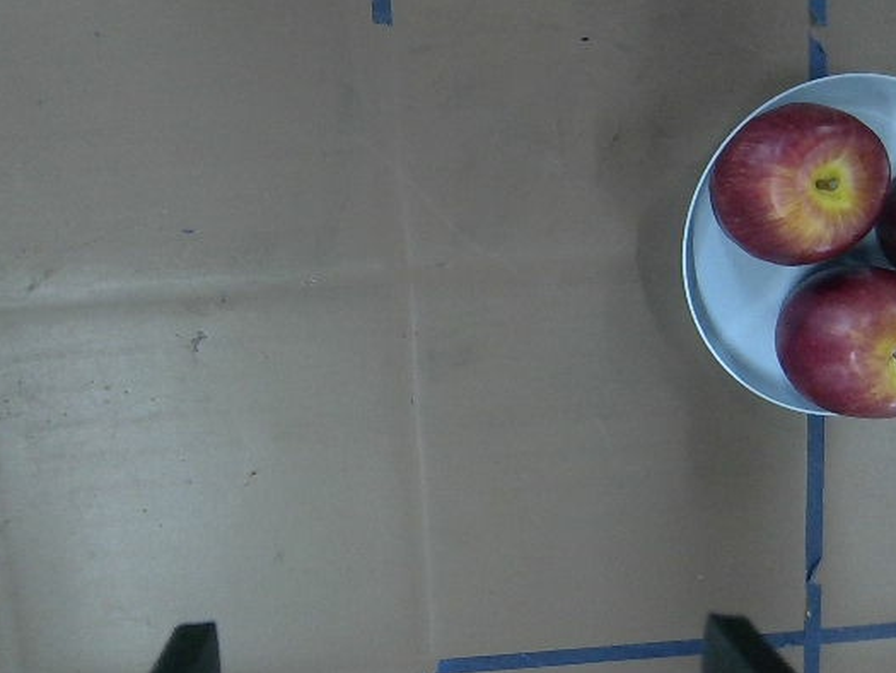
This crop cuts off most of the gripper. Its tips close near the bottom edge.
Sideways, where's the apple seen at column 801, row 176 compared to the fingertips?
=> right 0.177 m
Is it an upward or downward move in the gripper's image to point at the plate seen at column 738, row 291?
=> up
Left of the end effector or right of it, where's the plate seen at column 738, row 291?
=> right
What's the remaining forward stroke to the apple seen at column 801, row 176?
=> approximately 0.222 m
how far ahead along the gripper direction is the plate seen at column 738, row 291
=> approximately 0.289 m
Tell me the up/down offset of the apple seen at column 801, row 176 relative to the end effector's line of sight in the wrist image.
=> up 0.121 m
